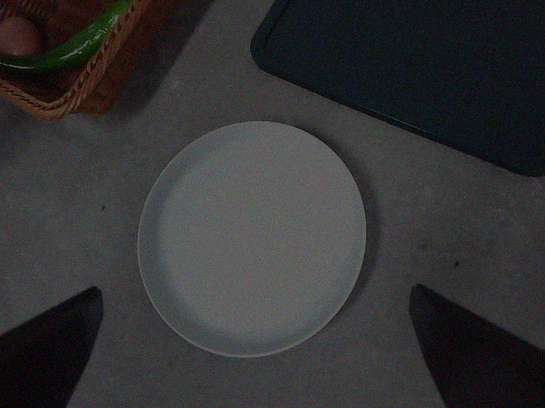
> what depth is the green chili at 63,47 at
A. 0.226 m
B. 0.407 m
B
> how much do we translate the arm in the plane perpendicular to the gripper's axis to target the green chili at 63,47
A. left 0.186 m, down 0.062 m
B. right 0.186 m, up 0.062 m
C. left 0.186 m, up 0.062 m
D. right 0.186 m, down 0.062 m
C
